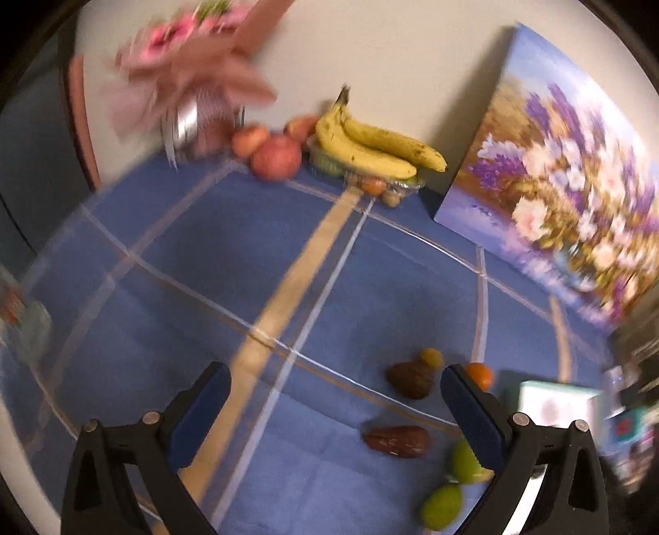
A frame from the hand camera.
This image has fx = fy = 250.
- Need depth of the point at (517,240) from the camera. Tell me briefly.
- The point at (517,240) sits about 13.4 inches away.
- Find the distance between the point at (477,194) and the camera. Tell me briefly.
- The depth is 12.9 inches.
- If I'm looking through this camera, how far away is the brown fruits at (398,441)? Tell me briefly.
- It's 7.1 inches away.
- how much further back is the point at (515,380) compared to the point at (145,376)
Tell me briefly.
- The point at (515,380) is 2.9 inches farther back.
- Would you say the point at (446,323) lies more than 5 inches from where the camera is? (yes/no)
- yes
